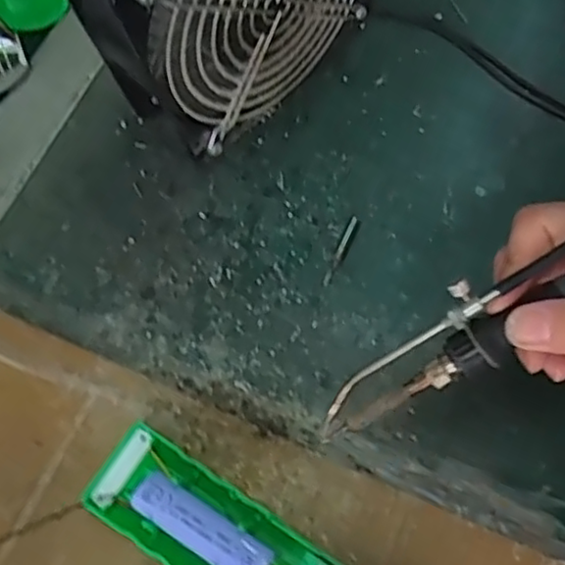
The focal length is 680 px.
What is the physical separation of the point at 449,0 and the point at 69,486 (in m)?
0.336

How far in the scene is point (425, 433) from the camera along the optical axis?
0.331 metres

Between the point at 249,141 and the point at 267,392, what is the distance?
0.141 meters

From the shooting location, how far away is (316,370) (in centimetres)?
34.7

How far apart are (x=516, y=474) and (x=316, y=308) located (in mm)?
128

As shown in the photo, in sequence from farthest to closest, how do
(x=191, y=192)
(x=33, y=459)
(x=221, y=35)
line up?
(x=191, y=192) → (x=33, y=459) → (x=221, y=35)

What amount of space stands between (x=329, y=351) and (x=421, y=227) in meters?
0.085

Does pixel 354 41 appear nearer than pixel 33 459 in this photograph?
No

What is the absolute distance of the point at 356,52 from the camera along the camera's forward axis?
393mm

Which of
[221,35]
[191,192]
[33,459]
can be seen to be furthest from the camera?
[191,192]

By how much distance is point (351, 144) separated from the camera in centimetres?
37.9

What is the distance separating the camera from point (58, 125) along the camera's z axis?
15.65 inches

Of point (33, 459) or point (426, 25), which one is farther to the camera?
point (426, 25)

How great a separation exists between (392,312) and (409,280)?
0.064 ft

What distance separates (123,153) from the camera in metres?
0.386

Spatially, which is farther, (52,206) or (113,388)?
(52,206)

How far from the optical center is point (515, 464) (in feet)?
1.058

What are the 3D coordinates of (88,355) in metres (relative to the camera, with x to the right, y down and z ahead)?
(-0.093, 0.035, 0.351)

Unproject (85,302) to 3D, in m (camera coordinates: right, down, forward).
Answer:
(-0.100, 0.009, 0.368)

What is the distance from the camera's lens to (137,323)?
14.26 inches

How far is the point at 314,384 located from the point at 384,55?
7.71 inches

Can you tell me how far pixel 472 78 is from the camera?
1.261ft

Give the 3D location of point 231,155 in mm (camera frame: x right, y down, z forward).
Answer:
(-27, -72, 382)
